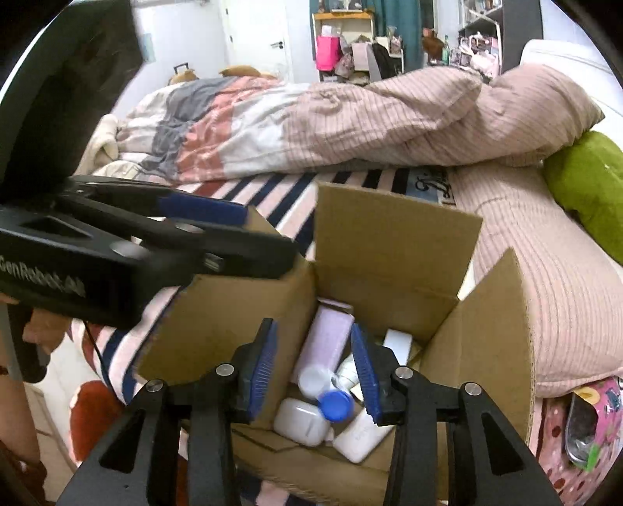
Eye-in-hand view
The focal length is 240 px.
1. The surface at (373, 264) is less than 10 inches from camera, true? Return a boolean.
True
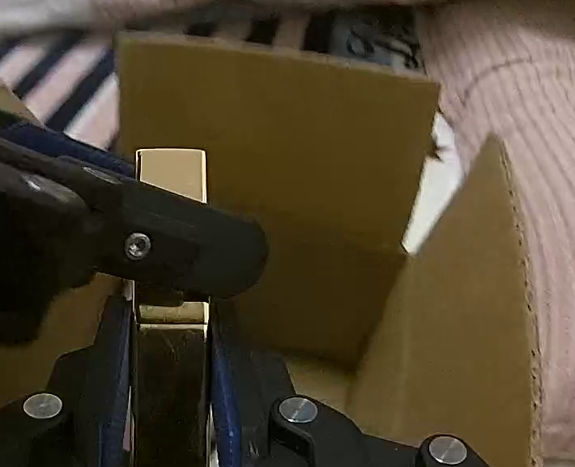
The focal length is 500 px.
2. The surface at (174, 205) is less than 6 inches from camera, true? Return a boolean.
True
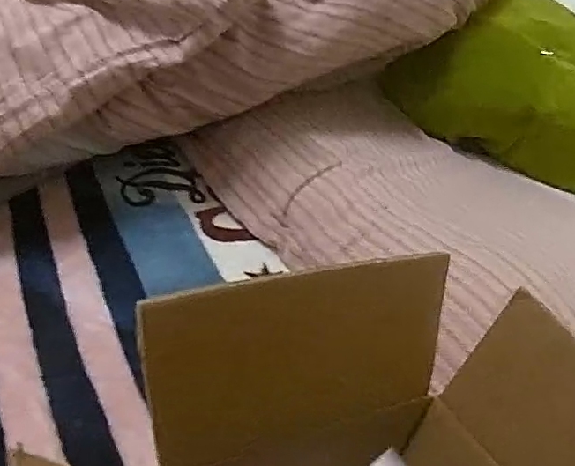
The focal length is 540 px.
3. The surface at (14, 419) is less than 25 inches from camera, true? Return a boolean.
True
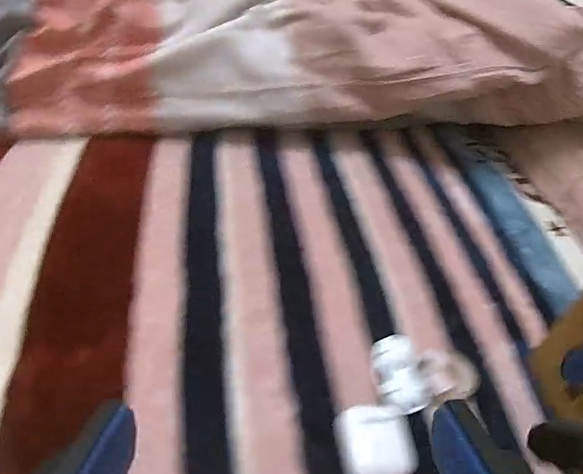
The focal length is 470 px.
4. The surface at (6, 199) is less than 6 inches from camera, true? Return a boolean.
False
